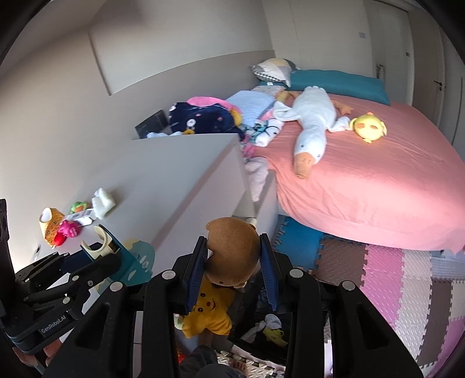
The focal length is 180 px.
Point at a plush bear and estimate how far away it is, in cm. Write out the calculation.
Position in the image: (233, 242)
Edge pixels: (211, 252), (259, 253)
Apparent size = √((259 - 211)² + (253 - 252)²) = 48 px
Actual size ≈ 2.9 cm
Depth = focal length × actual size / apparent size = 180 × 2.9 / 48 = 10.9 cm
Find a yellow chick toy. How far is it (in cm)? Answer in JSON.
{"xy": [368, 126], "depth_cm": 67.9}
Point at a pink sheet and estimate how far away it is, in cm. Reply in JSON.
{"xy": [375, 184], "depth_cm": 56.6}
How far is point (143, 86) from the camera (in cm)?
59.2
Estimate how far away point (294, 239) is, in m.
0.970
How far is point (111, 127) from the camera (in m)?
0.529
